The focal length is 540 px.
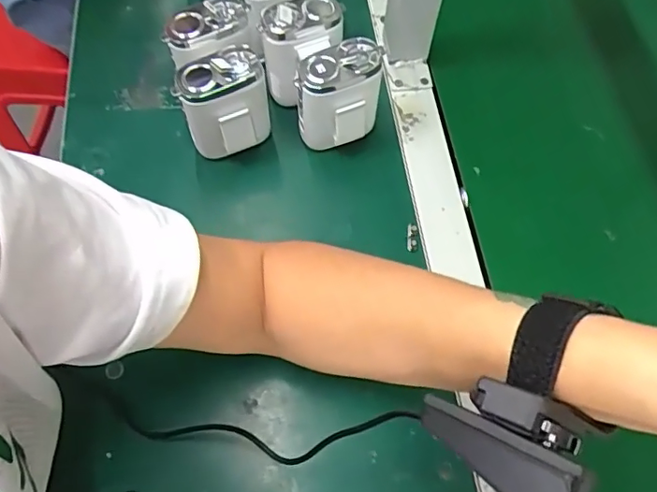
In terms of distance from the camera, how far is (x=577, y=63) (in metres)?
0.572

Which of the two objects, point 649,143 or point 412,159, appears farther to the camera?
point 649,143

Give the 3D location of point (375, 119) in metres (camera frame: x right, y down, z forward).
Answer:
(0.040, -0.108, 0.464)

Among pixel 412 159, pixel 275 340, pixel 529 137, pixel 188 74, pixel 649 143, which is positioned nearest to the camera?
pixel 275 340

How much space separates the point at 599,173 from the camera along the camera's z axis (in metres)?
0.666

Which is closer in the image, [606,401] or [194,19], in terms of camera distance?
[606,401]

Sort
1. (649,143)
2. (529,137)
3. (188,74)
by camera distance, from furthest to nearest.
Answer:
(649,143), (529,137), (188,74)

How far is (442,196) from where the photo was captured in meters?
0.454

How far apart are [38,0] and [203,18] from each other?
414mm

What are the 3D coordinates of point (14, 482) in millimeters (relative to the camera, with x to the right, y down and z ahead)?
(-145, 109, 251)

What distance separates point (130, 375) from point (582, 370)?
0.305 meters

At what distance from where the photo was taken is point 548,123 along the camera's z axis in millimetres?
607

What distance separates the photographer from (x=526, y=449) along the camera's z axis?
0.207 meters

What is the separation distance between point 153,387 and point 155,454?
0.152 ft

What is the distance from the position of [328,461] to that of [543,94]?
43.9 centimetres

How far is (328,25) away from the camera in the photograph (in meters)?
0.437

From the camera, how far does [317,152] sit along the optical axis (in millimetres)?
482

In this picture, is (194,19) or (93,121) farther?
(93,121)

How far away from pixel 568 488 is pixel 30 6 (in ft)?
2.722

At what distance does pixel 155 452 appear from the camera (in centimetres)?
37.1

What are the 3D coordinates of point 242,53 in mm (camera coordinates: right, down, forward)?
(-66, -148, 417)

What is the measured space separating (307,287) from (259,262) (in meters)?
0.035

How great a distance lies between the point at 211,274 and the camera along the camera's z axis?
0.322m
